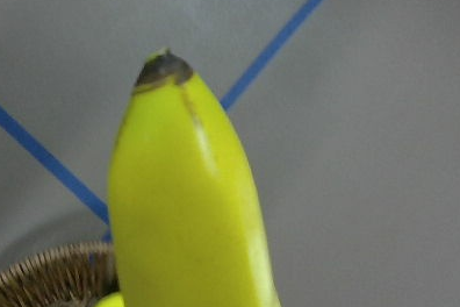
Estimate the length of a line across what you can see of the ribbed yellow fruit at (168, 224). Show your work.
Actual size ≈ 3.4 cm
Edge pixels: (113, 237), (258, 205)
Apparent size = sqrt((258 - 113)^2 + (237 - 205)^2) = 148 px
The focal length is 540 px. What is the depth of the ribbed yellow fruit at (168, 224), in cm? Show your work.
Depth = focal length * actual size / apparent size = 540 * 3.4 / 148 = 12.4 cm
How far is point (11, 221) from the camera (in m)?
0.390
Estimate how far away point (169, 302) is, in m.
0.117
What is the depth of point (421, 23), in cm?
49.3
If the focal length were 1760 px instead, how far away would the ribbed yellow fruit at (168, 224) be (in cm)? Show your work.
Depth = focal length * actual size / apparent size = 1760 * 3.4 / 148 = 40.4 cm
